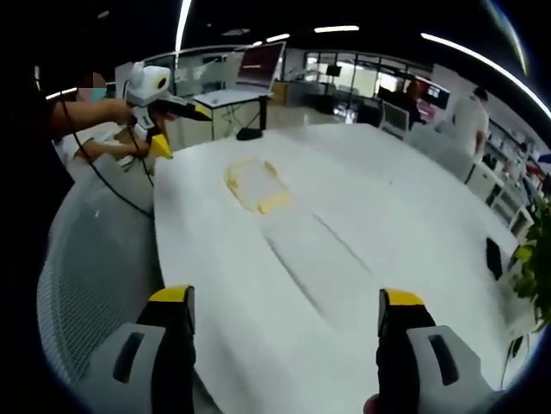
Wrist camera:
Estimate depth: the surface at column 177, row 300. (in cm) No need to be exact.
8 centimeters, roughly.

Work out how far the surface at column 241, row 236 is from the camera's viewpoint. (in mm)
Close to 297 millimeters.

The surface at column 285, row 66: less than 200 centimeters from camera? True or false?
false

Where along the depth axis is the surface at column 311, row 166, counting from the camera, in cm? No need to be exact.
Looks like 49 centimeters.

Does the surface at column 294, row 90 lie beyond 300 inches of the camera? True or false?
false

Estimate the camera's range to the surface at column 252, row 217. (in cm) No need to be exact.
Its depth is about 33 centimeters.

